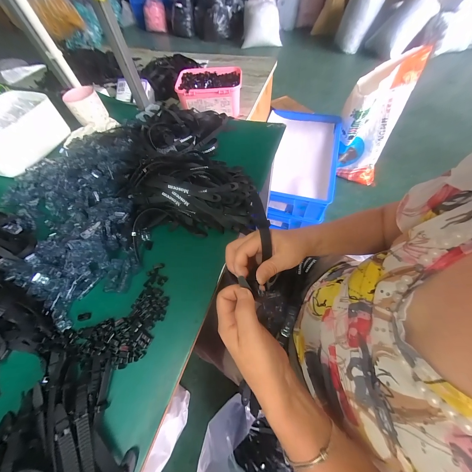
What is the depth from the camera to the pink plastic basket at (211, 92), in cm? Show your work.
Opposite edges: (174, 88), (241, 88)
True size across the line of sight ≈ 23.5 cm
Size in pixels = 241 − 174 = 67 px
Focal length ≈ 200 px
Distance from the camera = focal length × true size / size in pixels = 200 × 23.5 / 67 = 70.1 cm
